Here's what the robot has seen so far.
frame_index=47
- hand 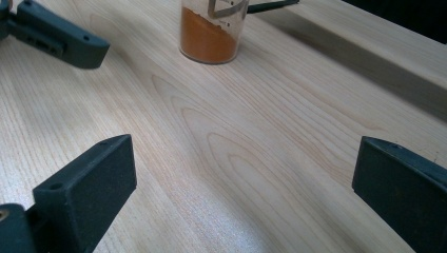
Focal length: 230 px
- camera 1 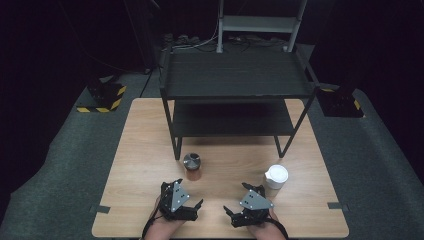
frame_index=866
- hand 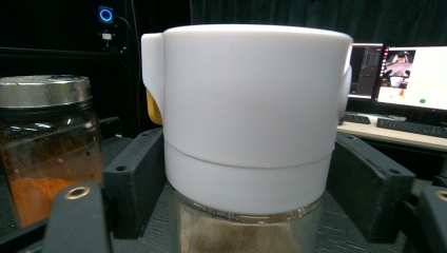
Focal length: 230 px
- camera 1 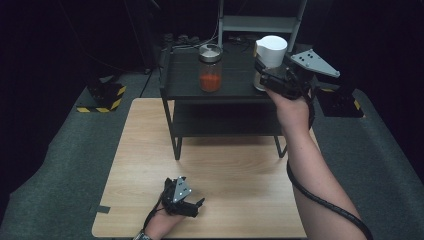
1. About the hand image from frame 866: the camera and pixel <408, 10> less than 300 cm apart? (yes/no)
Yes
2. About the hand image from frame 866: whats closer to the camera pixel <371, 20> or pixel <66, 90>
Pixel <371, 20> and pixel <66, 90> differ in depth, and the closer of them is pixel <66, 90>.
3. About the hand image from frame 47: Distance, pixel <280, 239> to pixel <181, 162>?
Measured point to point, pixel <280, 239> and pixel <181, 162> are 10.5 cm apart.
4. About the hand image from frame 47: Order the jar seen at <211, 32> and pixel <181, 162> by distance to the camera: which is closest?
In the depth comparison of the jar seen at <211, 32> and pixel <181, 162>, the closer one is pixel <181, 162>.
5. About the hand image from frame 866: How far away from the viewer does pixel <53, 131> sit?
The range from the camera to pixel <53, 131> is 12.5 cm.
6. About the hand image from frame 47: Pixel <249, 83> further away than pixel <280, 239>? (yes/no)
Yes
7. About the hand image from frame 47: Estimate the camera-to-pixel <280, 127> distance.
The z-distance from the camera to pixel <280, 127> is 27.4 cm.
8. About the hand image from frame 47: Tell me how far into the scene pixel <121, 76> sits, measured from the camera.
Pixel <121, 76> has a depth from the camera of 28.9 cm.
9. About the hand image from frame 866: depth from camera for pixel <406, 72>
Looking through the camera, pixel <406, 72> is about 159.7 cm away.
